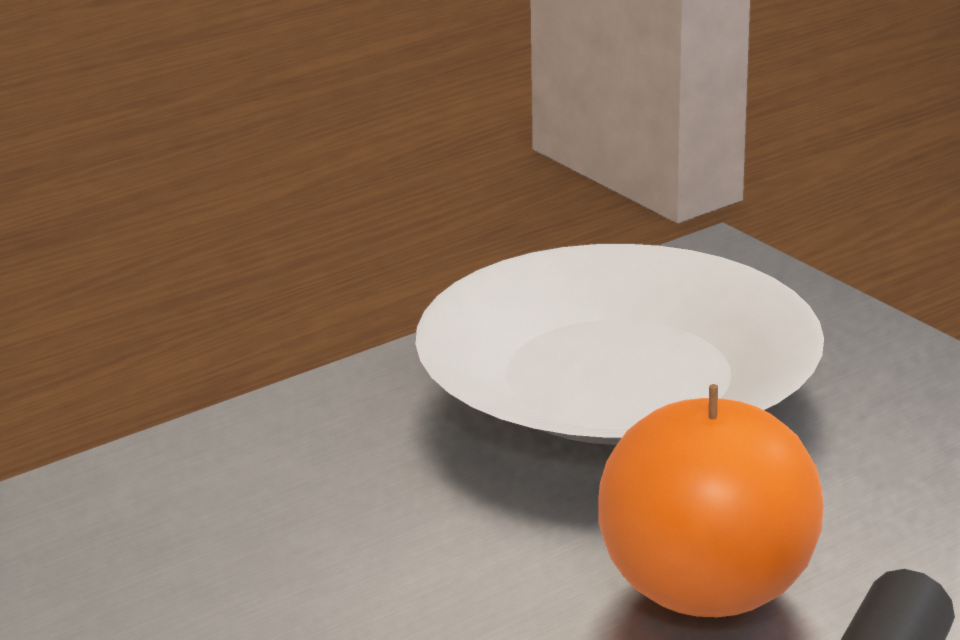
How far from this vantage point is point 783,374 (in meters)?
0.727

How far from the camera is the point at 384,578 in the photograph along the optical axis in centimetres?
65.4

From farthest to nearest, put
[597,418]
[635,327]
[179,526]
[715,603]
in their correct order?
1. [635,327]
2. [597,418]
3. [179,526]
4. [715,603]

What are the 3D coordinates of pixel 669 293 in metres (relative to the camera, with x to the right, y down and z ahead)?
(0.069, -0.010, 0.791)

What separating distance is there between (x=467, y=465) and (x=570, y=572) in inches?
2.75

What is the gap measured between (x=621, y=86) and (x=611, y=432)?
2.342 metres

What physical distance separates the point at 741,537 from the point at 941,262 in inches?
92.09

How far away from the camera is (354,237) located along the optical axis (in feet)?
9.782

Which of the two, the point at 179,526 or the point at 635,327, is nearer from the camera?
the point at 179,526

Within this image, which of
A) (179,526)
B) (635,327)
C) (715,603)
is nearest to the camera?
(715,603)

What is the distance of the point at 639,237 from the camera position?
2960 millimetres

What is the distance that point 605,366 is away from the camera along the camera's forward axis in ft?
2.487

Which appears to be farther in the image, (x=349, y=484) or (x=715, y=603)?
(x=349, y=484)

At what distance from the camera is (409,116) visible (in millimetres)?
3359

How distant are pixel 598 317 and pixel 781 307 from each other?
0.222 feet

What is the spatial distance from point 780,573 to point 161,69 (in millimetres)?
3055

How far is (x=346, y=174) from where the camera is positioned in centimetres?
317.0

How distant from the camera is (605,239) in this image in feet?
9.701

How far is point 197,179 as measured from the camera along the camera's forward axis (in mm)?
3167

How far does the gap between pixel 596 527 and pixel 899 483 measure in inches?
3.96

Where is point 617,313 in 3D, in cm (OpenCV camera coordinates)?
(5.0, -0.2, 79.0)

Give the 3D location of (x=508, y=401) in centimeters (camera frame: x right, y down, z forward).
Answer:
(1.0, 2.7, 73.0)
